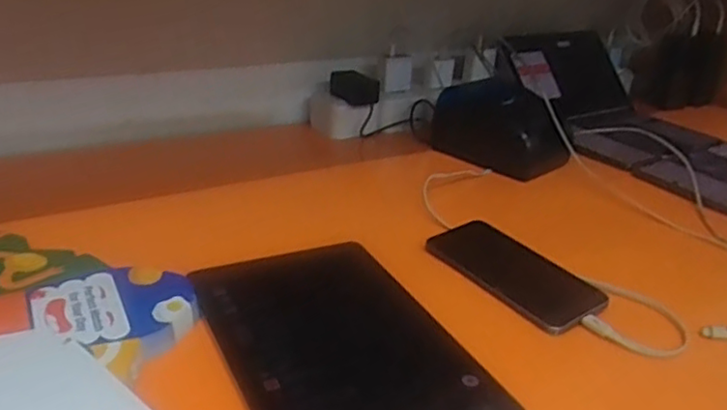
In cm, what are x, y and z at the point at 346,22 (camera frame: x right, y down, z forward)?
(-2.4, -25.4, 90.2)

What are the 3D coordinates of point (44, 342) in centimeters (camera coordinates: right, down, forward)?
(-21.4, 9.2, 43.4)

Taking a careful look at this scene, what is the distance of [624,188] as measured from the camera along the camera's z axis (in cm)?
77.9

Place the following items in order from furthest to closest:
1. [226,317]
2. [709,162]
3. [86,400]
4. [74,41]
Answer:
[709,162] > [74,41] > [226,317] > [86,400]

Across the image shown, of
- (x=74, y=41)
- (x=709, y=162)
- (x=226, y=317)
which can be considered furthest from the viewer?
(x=709, y=162)

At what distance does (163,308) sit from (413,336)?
0.609ft

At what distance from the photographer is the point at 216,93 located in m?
0.871

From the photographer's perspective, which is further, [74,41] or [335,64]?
[335,64]

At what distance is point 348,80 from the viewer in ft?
2.824

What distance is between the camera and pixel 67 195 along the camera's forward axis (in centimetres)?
81.8

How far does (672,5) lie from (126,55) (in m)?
0.859

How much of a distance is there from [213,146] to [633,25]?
75.9 cm

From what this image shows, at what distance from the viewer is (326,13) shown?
89.2 centimetres

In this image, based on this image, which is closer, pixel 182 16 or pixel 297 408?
pixel 297 408

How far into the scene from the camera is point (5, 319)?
0.453m

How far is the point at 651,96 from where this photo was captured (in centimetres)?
121.1

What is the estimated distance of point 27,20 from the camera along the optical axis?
743 mm

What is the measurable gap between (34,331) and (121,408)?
106mm

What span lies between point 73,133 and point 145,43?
0.471ft

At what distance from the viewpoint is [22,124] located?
775 millimetres

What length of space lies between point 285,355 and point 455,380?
121mm

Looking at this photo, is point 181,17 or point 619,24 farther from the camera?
point 619,24

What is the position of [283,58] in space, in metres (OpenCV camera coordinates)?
(-0.110, -0.202, 0.890)
